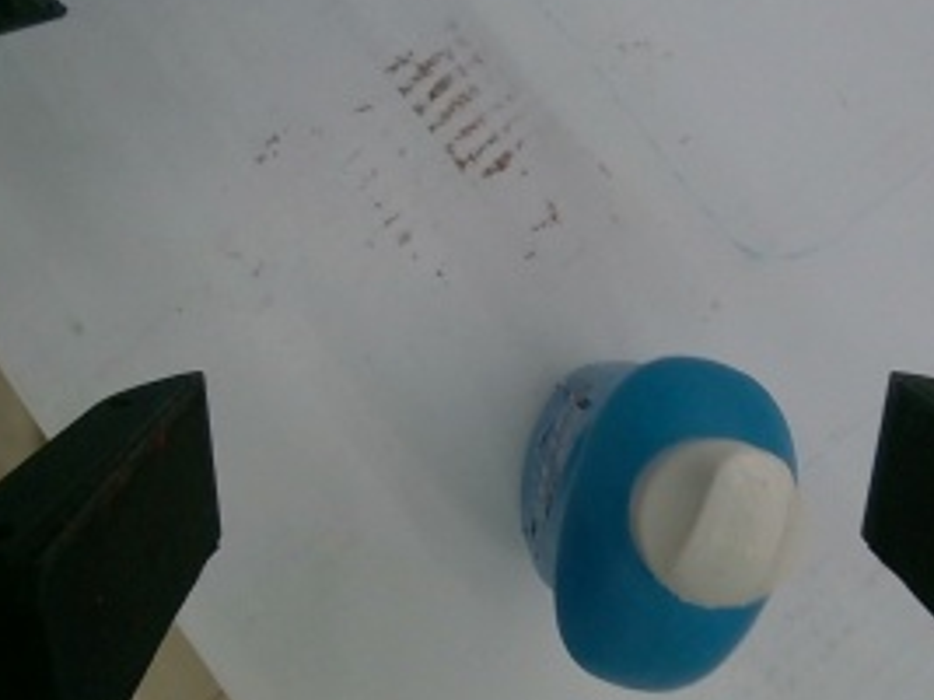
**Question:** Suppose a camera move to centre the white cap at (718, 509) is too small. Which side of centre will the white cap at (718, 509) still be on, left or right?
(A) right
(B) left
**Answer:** A

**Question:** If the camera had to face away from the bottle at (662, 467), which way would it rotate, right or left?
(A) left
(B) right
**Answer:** A

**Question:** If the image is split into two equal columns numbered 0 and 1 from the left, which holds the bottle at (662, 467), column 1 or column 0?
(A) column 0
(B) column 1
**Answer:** B

